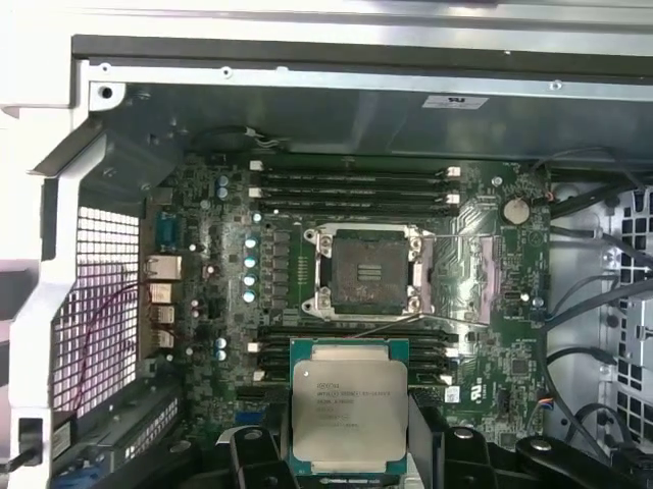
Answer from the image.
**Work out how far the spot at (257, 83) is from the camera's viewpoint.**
I'd say 16.7 cm.

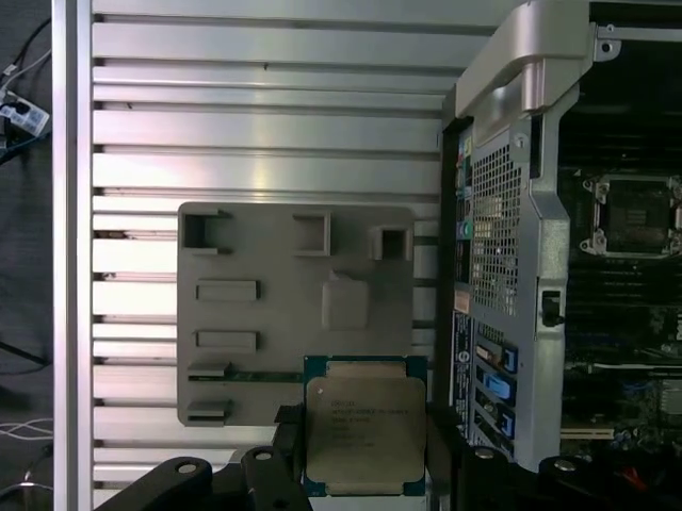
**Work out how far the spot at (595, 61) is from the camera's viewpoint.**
I'd say 23.1 cm.

